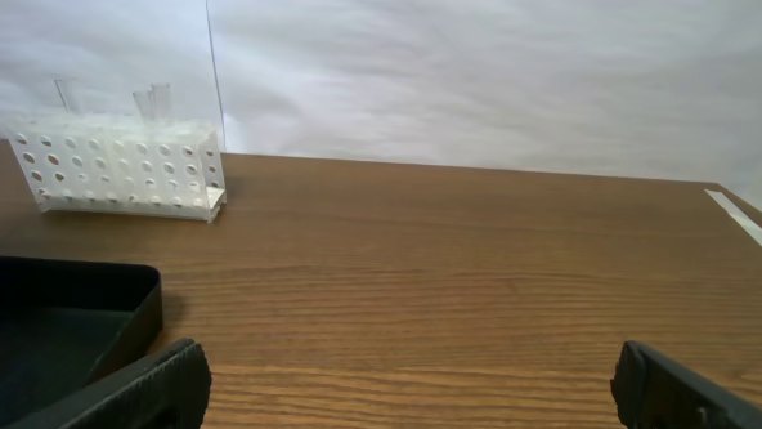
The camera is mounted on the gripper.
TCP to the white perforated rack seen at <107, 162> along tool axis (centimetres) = 32.1
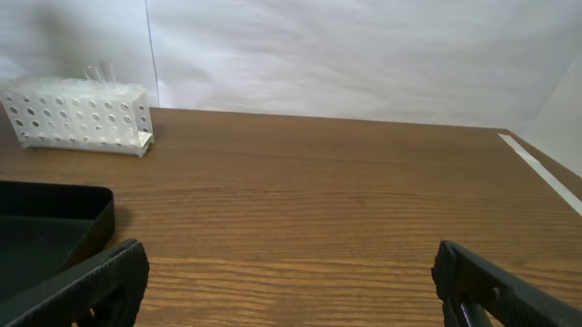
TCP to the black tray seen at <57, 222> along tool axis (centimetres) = 18.2
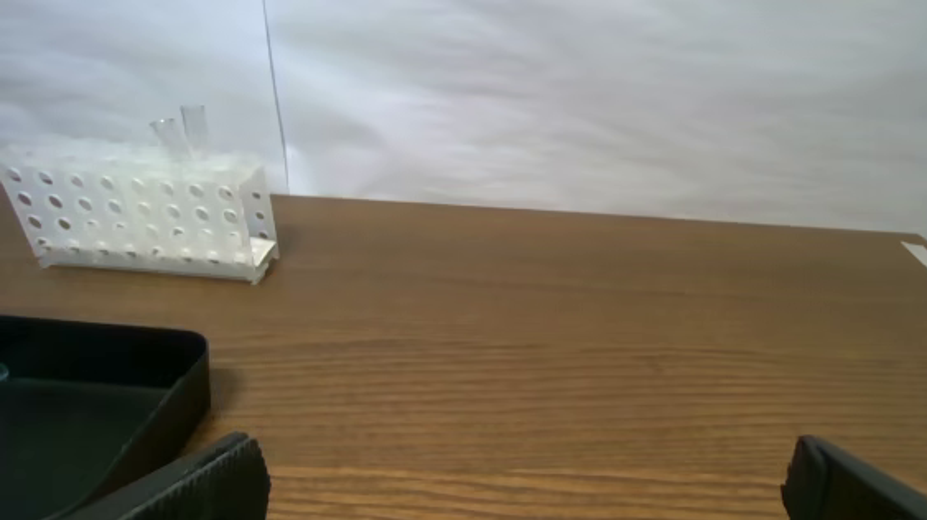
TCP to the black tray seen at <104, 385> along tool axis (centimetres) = 19.3
